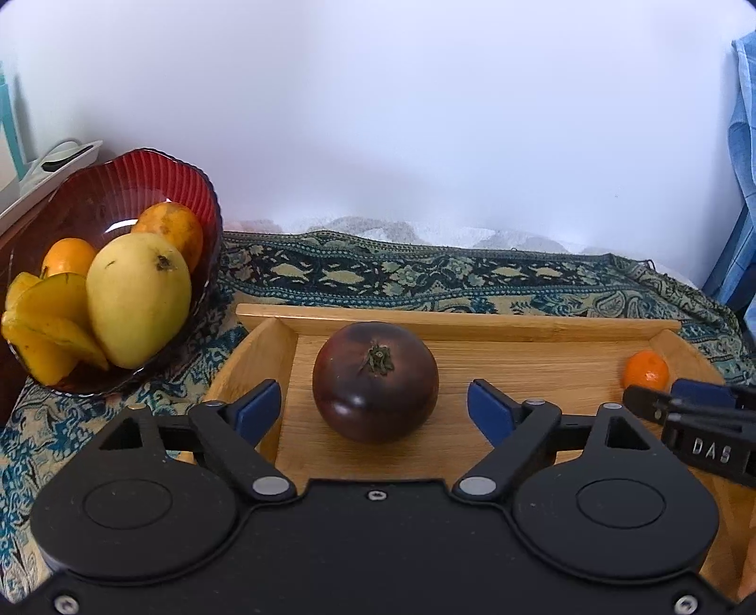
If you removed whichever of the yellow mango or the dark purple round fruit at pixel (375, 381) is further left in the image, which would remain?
The dark purple round fruit.
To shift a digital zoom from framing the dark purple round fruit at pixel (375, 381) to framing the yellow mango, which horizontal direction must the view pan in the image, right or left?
Left.
